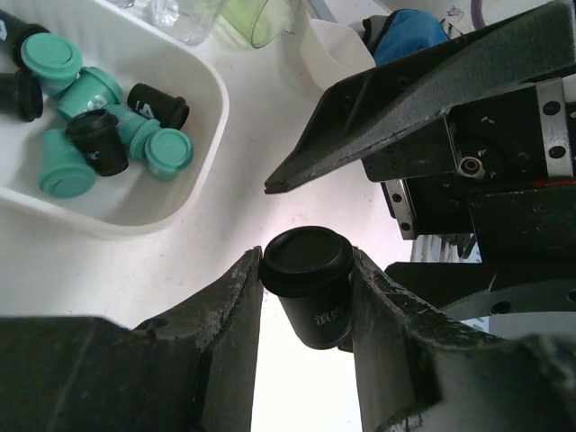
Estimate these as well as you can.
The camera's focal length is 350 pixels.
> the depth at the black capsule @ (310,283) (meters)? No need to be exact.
about 0.12 m
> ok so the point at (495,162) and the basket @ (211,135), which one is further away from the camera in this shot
the basket @ (211,135)
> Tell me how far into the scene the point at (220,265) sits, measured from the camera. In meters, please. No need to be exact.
about 0.31 m
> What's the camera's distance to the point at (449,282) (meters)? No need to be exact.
about 0.18 m
